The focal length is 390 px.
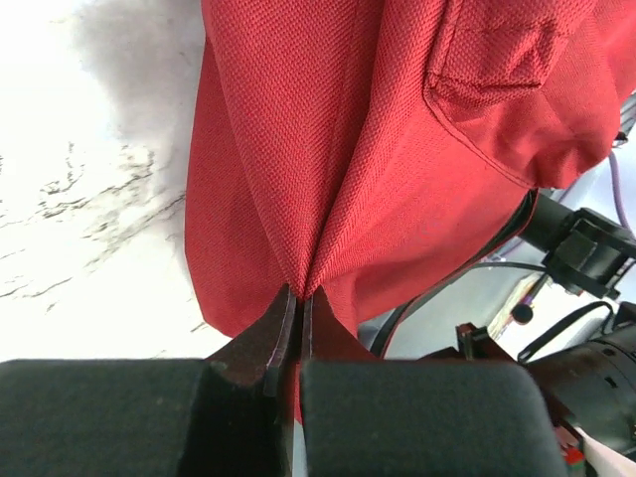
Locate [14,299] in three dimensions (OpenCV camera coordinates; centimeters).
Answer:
(-14.1, 2.6, 17.7)

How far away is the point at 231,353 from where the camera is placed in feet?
0.271

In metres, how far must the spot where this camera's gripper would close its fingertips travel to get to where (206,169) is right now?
0.074

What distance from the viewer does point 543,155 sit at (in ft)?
0.748

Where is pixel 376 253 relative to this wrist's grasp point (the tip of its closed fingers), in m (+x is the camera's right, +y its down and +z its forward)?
(0.034, -0.014, 0.047)

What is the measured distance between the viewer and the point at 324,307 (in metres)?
0.116

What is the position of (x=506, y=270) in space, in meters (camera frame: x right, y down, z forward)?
(0.335, 0.050, 0.702)

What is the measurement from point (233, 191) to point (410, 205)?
0.277 feet

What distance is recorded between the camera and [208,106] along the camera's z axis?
0.538 feet

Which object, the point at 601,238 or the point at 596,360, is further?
the point at 601,238

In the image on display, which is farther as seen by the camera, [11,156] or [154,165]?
[154,165]

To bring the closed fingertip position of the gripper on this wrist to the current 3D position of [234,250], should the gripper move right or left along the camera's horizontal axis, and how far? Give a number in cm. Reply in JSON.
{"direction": "left", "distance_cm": 3.5}

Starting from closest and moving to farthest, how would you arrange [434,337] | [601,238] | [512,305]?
1. [601,238]
2. [434,337]
3. [512,305]

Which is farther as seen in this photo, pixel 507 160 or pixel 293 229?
pixel 507 160

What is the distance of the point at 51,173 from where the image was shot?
15.6 cm

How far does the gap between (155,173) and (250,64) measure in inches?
3.55

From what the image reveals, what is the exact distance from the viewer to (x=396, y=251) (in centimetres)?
21.0

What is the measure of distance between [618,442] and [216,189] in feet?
0.756

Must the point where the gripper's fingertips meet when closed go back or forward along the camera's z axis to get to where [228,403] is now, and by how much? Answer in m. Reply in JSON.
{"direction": "back", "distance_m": 0.105}

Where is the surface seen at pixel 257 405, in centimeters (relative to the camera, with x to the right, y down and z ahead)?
(-0.8, 1.9, 4.6)

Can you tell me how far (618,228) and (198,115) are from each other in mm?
469

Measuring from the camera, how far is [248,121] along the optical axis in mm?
124

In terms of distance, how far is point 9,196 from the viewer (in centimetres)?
15.1

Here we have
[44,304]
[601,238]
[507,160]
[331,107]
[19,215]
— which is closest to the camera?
[331,107]

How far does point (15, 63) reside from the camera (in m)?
0.130

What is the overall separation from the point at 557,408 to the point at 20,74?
0.259 metres

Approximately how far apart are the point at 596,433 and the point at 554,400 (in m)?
0.027
